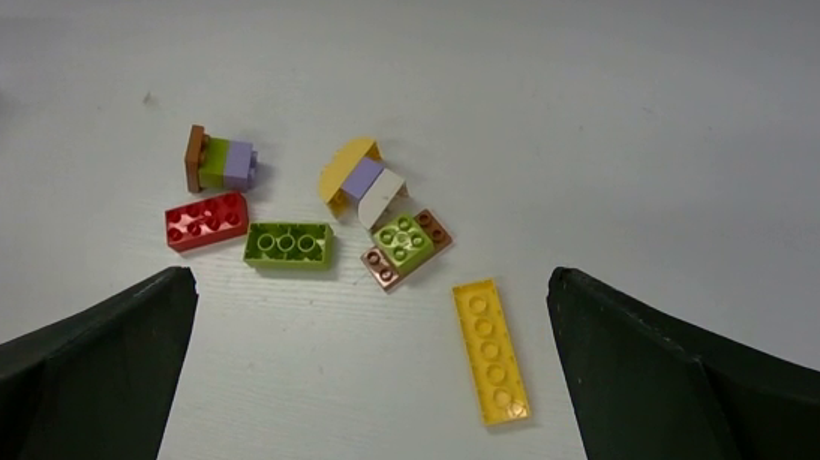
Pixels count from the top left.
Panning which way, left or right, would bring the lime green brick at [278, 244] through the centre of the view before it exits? left
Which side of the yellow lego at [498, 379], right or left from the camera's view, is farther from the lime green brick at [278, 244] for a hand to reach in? right
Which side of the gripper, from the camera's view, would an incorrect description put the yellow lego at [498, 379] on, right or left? left
